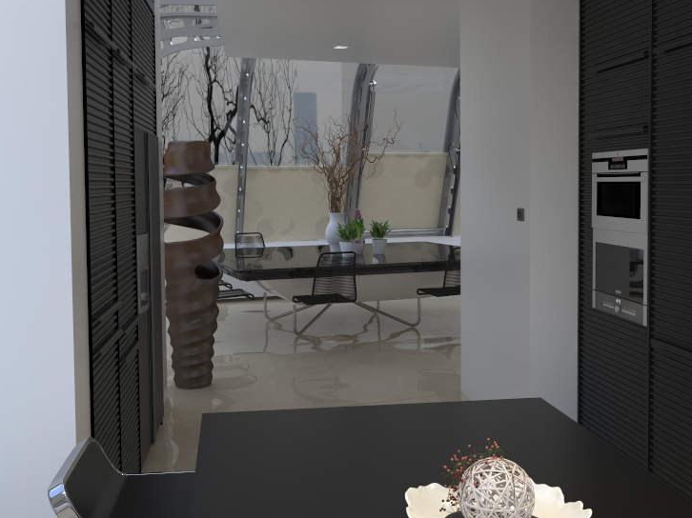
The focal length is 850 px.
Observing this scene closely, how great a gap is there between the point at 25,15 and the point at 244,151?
26.1 feet

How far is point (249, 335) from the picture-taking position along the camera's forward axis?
844 centimetres

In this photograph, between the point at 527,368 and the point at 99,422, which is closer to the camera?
the point at 99,422

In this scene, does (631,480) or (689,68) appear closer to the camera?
(631,480)

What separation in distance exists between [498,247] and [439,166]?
6.87 meters

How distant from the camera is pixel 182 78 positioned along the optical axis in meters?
10.3

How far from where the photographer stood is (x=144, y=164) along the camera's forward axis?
4.58 m

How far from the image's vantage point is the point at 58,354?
111 inches

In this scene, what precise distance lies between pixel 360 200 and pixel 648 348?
799cm

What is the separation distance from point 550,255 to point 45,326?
276 cm

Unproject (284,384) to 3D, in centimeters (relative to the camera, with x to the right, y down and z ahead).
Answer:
(-46, 94, 640)

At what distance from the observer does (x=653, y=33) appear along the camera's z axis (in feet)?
12.2

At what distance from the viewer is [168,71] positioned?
10156 millimetres

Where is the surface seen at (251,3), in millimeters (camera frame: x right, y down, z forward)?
(-732, -1976, 6458)

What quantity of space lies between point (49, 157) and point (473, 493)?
1853 mm

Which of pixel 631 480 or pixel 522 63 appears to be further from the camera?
pixel 522 63

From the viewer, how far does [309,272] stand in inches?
301

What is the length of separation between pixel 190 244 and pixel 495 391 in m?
2.39

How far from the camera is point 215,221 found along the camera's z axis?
642 centimetres

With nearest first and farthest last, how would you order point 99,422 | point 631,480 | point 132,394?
point 631,480 → point 99,422 → point 132,394

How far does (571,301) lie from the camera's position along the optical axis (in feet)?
15.2

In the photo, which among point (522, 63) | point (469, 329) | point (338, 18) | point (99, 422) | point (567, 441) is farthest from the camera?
point (338, 18)

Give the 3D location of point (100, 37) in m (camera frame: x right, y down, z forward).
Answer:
(-0.97, -0.87, 3.31)
